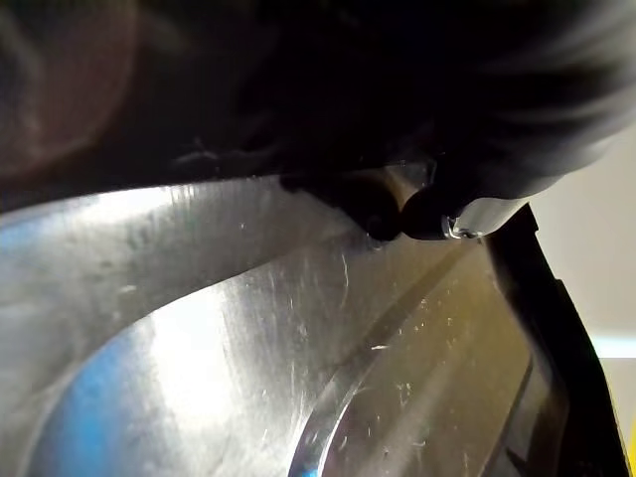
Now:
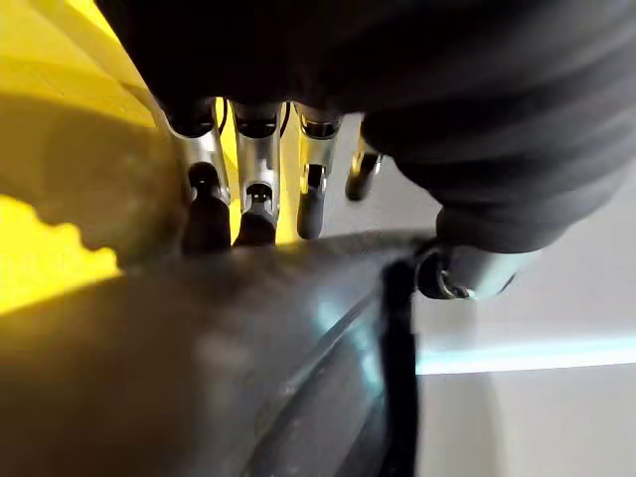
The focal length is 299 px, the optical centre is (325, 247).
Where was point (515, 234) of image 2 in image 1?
on the gripper
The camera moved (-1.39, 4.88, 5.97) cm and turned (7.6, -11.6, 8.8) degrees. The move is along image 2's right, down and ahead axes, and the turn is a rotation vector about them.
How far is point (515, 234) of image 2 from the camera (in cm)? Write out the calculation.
In image 1: it moves with the camera, so can't triangulate
Depth ≈ 10.1 cm
